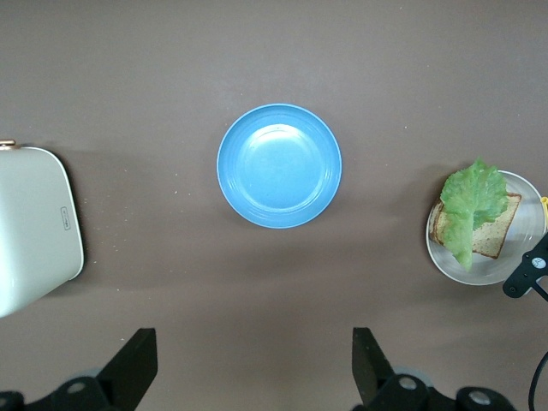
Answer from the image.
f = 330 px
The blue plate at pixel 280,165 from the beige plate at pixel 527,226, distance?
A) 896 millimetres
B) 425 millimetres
B
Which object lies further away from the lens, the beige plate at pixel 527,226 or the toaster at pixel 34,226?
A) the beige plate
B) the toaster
A
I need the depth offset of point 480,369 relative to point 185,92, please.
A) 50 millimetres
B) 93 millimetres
B
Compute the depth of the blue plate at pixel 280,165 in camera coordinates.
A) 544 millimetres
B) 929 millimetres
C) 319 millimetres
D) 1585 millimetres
A
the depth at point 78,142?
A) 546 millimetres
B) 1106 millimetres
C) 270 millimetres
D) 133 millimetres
A
